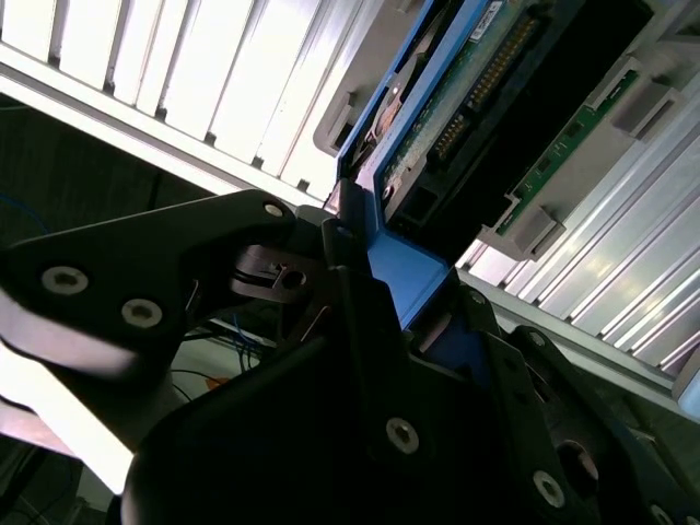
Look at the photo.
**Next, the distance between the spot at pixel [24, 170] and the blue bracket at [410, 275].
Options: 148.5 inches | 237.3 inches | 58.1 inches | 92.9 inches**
58.1 inches

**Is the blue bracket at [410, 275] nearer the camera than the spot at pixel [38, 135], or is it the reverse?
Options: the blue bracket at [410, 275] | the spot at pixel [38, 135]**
the blue bracket at [410, 275]

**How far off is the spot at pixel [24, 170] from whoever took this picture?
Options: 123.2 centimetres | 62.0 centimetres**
123.2 centimetres

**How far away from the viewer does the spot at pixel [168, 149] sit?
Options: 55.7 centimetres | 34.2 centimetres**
34.2 centimetres

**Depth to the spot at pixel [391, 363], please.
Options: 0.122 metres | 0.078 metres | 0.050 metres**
0.078 metres

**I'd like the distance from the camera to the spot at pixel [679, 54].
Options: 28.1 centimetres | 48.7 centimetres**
28.1 centimetres

